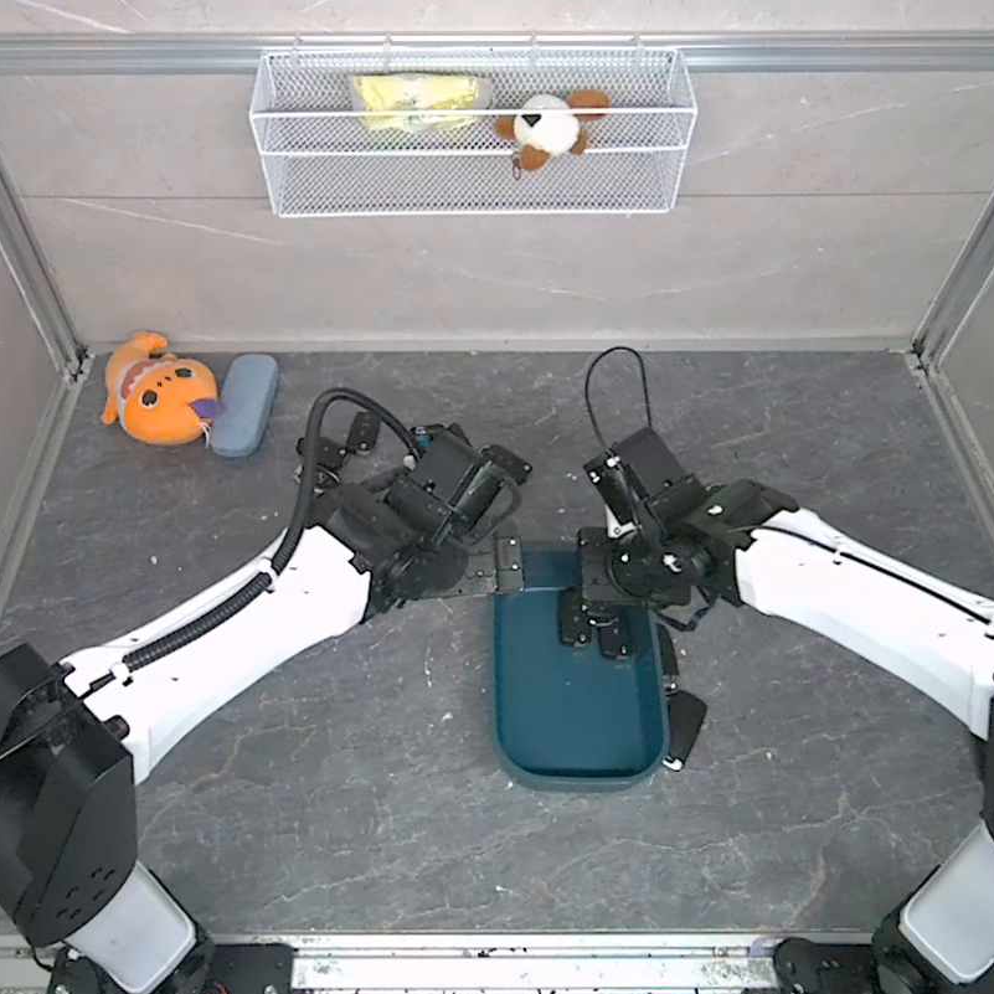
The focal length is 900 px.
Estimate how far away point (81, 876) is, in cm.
44.6
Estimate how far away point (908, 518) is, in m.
1.067
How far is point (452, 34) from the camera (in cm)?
93.0
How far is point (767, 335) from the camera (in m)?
1.261
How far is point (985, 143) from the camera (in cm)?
103.7
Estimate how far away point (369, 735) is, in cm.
89.4
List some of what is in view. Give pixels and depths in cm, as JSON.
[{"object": "brown white plush dog", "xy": [542, 128], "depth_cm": 87.2}, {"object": "white wire basket", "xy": [534, 130], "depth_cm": 87.3}, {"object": "orange plush toy", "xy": [156, 395], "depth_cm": 107.0}]
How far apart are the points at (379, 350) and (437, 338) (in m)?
0.086
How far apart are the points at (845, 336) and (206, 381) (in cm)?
87.0
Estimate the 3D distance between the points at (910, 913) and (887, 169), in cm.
79.1
